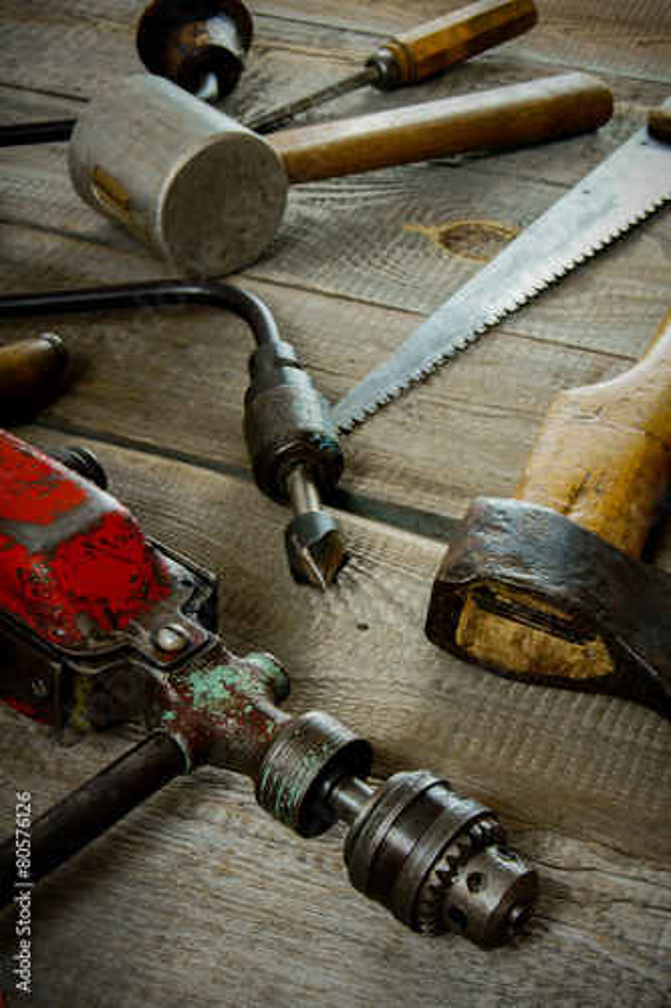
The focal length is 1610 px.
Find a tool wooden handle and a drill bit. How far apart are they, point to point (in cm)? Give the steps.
Tool wooden handle: at (448, 126), depth ≈ 88.9 cm
Drill bit: at (311, 535), depth ≈ 63.3 cm
Gap in the image plane ≈ 23.2 cm
Depth gap = 88.9 - 63.3 = 25.6 cm
Straight-line distance = sqrt(gap in the image plane^2 + depth gap^2) = sqrt(23.2^2 + 25.6^2) = 34.5 cm
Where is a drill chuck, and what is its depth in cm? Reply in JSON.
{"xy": [399, 835], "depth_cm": 52.6}
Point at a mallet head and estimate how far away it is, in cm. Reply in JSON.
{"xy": [178, 176], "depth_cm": 76.0}
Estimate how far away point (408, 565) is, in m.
0.66
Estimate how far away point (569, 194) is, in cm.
87.1
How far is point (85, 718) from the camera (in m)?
0.58
